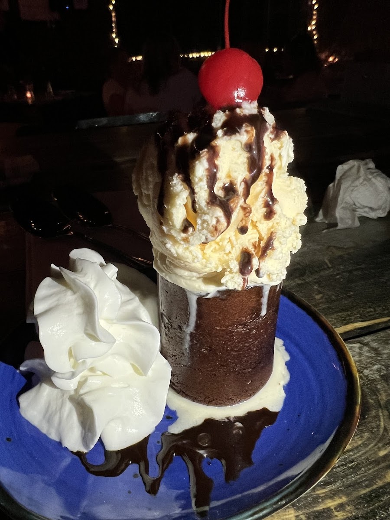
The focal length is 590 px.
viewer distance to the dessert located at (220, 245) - 0.226 m.
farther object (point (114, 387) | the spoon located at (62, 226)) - The spoon located at (62, 226).
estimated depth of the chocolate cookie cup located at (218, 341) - 0.253 m.
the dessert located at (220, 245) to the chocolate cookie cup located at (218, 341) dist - 0.048 m.
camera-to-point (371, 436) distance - 0.250 m.
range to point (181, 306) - 0.249 m.
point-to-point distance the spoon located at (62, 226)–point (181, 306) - 0.146 m.
